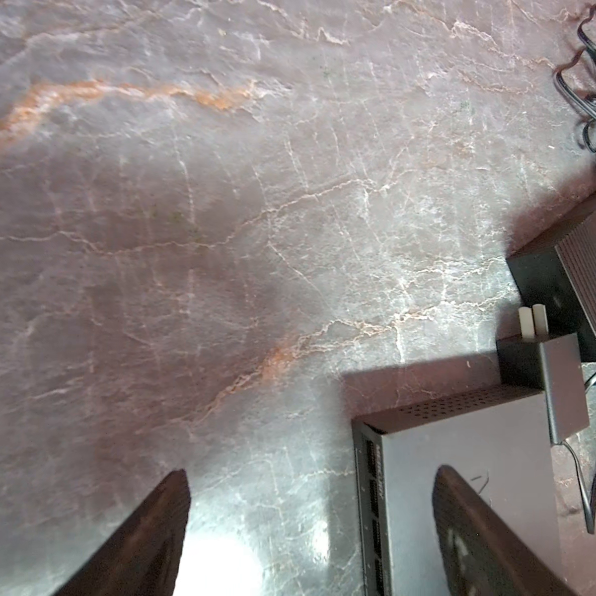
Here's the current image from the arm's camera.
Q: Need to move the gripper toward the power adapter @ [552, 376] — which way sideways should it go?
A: Right.
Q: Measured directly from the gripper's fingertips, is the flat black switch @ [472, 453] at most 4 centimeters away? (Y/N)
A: N.
